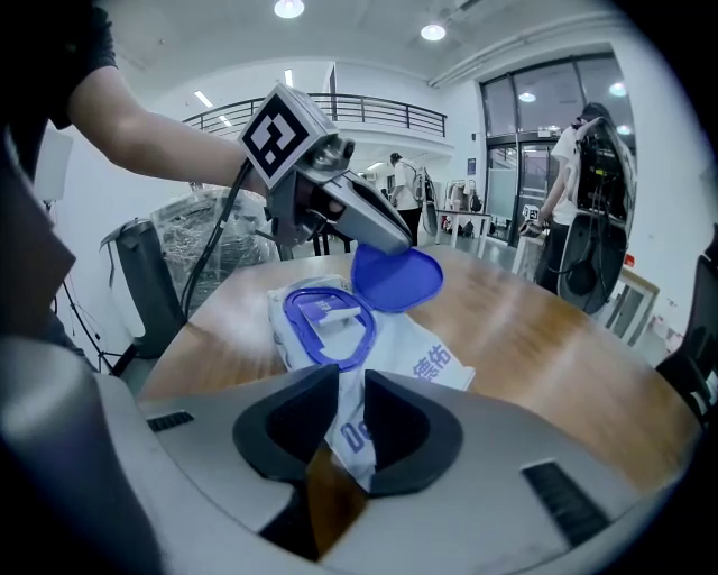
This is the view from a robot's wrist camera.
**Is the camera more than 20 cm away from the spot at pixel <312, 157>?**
no

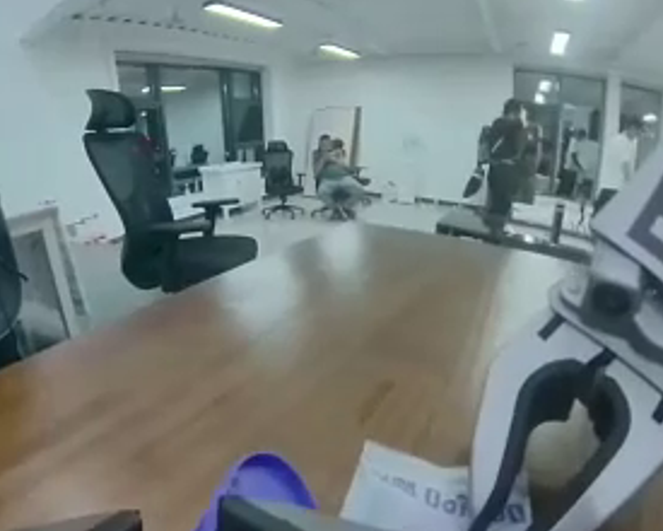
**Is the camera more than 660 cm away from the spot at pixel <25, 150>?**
no

